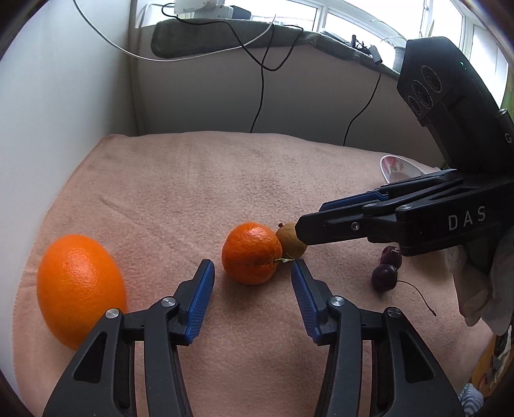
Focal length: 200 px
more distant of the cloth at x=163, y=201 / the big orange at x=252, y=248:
The cloth
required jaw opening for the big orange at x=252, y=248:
3.6 cm
